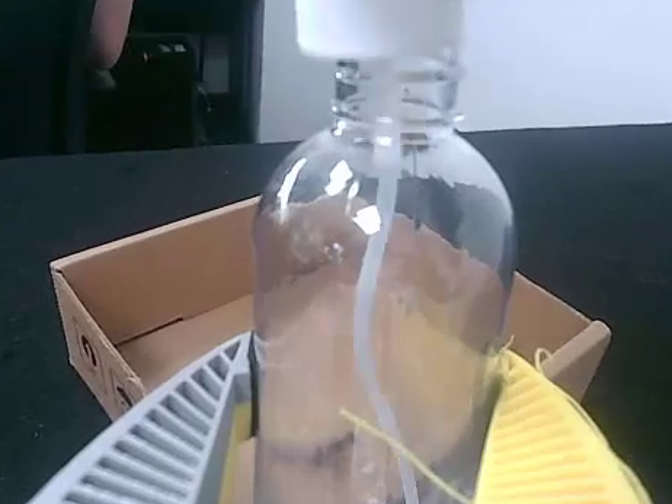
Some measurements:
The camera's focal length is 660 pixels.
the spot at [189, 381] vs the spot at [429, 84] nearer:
the spot at [429, 84]
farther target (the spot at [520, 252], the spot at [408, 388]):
the spot at [520, 252]
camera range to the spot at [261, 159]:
0.45 m
